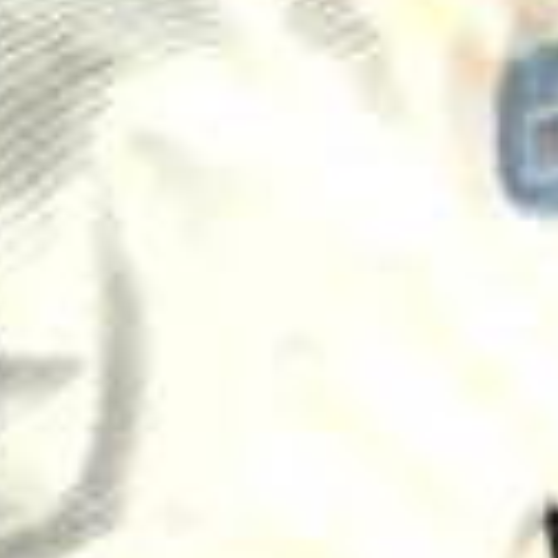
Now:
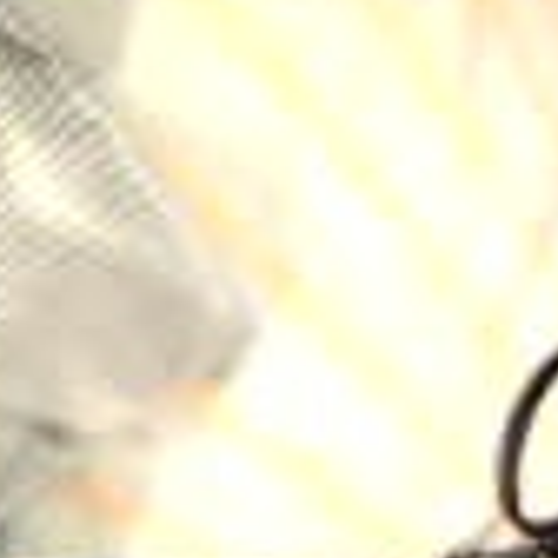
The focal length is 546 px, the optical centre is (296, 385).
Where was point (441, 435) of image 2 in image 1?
out of view
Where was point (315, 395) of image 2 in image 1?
[505, 317]
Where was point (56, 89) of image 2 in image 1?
[334, 8]
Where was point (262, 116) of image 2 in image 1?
[449, 71]
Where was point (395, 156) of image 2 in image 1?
hidden
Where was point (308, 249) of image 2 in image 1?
[492, 185]
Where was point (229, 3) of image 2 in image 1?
out of view
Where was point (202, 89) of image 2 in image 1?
[405, 44]
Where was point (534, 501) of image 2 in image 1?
out of view
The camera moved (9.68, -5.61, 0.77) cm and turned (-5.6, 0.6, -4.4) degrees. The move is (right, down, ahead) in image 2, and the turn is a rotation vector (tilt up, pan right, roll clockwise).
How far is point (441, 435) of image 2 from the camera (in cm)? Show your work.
Match in image 1: out of view, so can't triangulate
Depth ≈ 28.9 cm
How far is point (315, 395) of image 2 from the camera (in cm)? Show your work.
Match in image 1: (505, 317)
Lens distortion: too large to triangulate
Depth ≈ 25.0 cm
